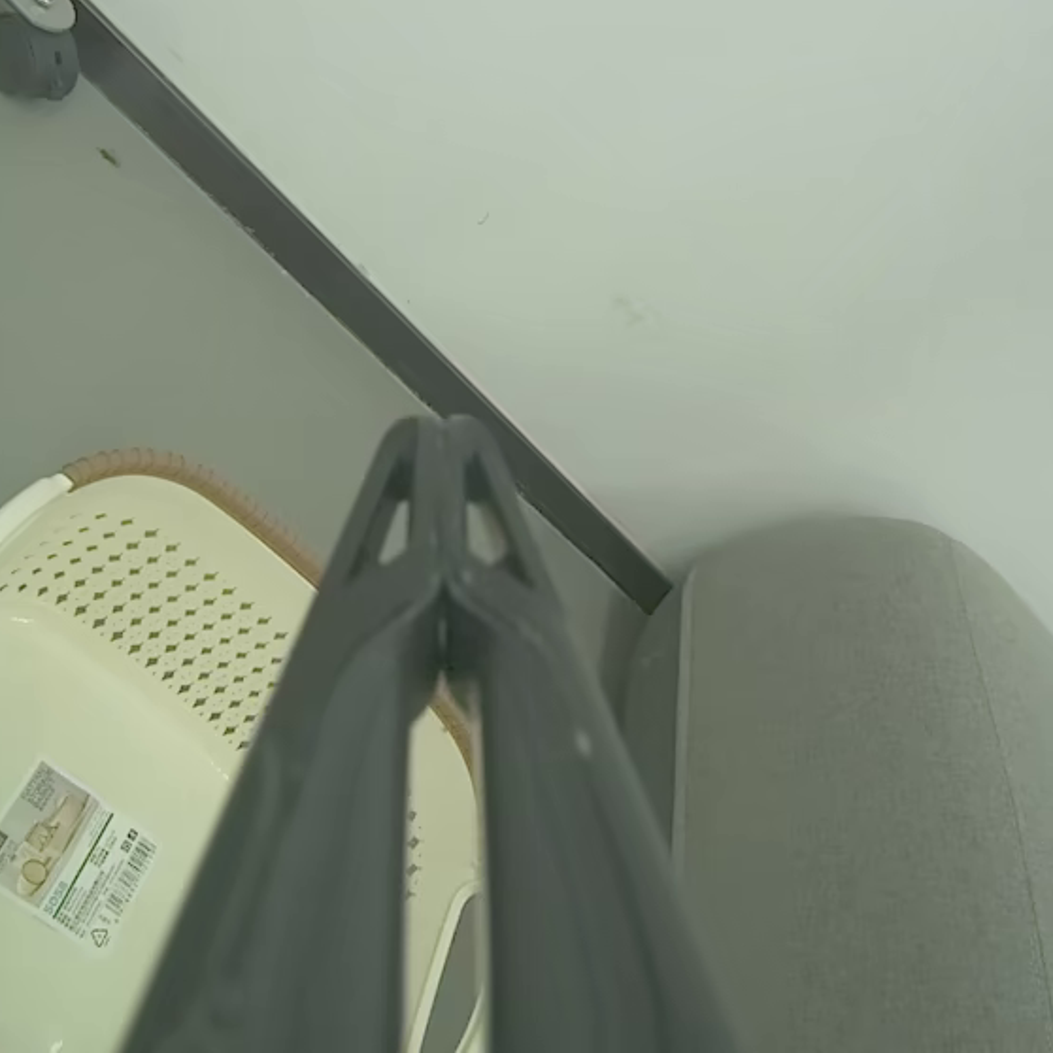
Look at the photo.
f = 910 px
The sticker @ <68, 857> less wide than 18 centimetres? Yes.
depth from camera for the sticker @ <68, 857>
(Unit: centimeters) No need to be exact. Maybe 45 centimetres.
